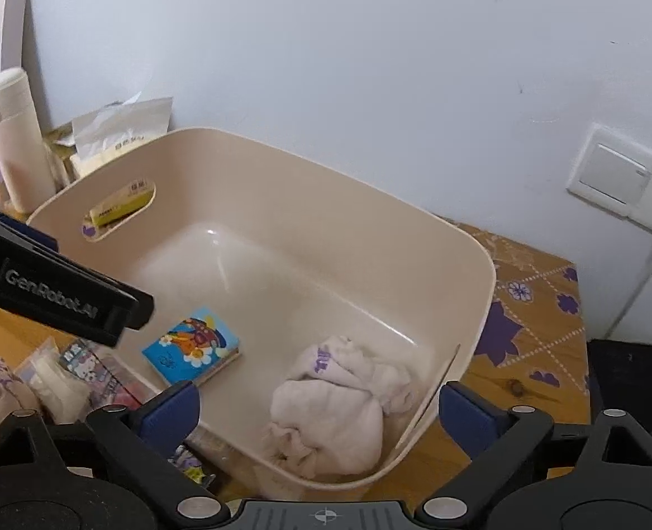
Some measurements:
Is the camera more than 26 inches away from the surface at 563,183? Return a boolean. false
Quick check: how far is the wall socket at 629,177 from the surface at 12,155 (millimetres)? Just about 678 millimetres.
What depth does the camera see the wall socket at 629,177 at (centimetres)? Estimated at 35.8 centimetres.
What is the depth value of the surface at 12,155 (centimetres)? Approximately 35.7 centimetres.
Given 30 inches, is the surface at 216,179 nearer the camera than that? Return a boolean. true
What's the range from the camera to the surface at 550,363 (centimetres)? About 33.9 centimetres.
